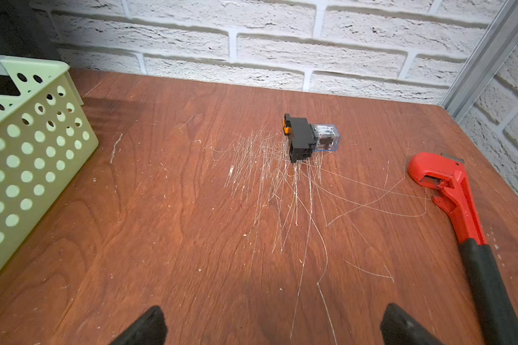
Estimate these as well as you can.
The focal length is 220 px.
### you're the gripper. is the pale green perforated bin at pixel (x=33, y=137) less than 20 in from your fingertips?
yes

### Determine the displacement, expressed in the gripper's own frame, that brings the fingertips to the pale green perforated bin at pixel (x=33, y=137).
8.5 in left / 1.7 in up / 5.0 in forward

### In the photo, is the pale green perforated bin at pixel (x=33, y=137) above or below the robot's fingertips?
above

